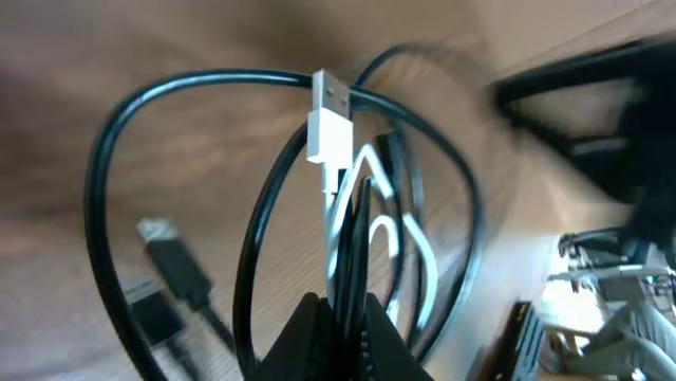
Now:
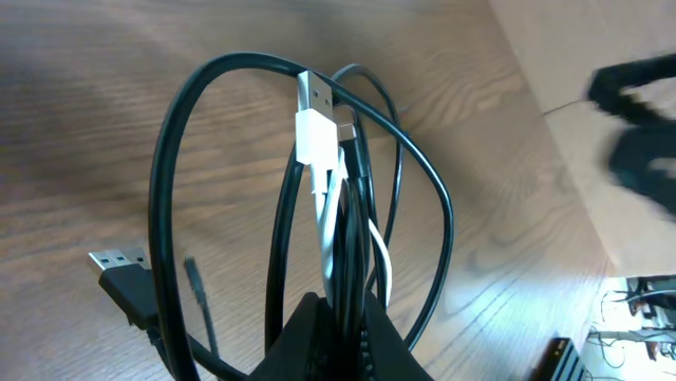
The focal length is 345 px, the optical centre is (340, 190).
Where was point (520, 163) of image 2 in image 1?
[480, 125]
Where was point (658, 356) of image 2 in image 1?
[580, 289]
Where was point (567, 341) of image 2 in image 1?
[529, 304]
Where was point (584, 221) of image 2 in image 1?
[538, 181]
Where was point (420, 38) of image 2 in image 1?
out of view
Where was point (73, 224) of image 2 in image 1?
out of view
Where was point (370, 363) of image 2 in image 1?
on the gripper
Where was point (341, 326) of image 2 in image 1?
on the gripper
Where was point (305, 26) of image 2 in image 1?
out of view
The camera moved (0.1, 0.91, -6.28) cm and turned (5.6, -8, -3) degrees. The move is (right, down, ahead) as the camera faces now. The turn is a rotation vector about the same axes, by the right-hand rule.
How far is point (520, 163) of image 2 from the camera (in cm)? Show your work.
Match in image 1: (480, 125)
Lens distortion: small
Without the rotation = (480, 125) rotated by (-5.6, 8, 3) degrees = (540, 165)
Disparity in x = 540 - 520 = 20 px
Pixels from centre = 540 - 340 = 200 px
Depth = (focal length * move right - pixels from centre * move ahead) / disparity = (345 * 0.1 - 200 * (-6.28)) / 20 = (34.5 - (-1256)) / 20 = 1290.5 / 20 = 64.5 cm
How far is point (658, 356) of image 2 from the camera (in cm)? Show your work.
Match in image 1: (580, 289)
Lens distortion: small
Without the rotation = (580, 289) rotated by (-5.6, 8, 3) degrees = (664, 357)
Disparity in x = 664 - 658 = 6 px, too small to triangulate
Depth by eye ≈ 277.9 cm
